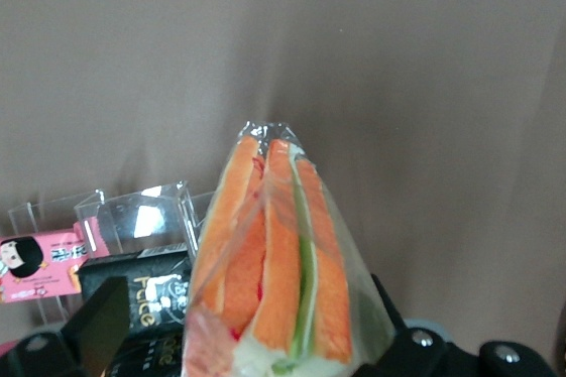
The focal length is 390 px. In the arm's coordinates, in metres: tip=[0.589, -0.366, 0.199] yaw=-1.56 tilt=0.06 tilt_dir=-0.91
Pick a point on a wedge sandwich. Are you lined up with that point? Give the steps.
Wedge sandwich: pixel (271, 256)
Going straight down, the gripper lands at: (246, 279)
Gap right in the picture ~ 0.009 m
Gap up in the picture ~ 0.018 m
Picture right, in the arm's axes = (cos(yaw), sin(yaw)) = (cos(-1.56), sin(-1.56)) = (0.011, -1.000)
Picture up, in the arm's axes = (-sin(yaw), cos(yaw)) = (1.000, 0.011)
Move = gap right * picture right + gap up * picture up = 0.009 * (0.011, -1.000) + 0.018 * (1.000, 0.011) = (0.018, -0.009) m
Goal = tip + move = (0.589, -0.366) + (0.018, -0.009) = (0.607, -0.375) m
Length of the move = sqrt(0.018**2 + (-0.009)**2) = 0.02012 m
Lined up (within 0.02 m)? 0.02012 >= 0.02, so no
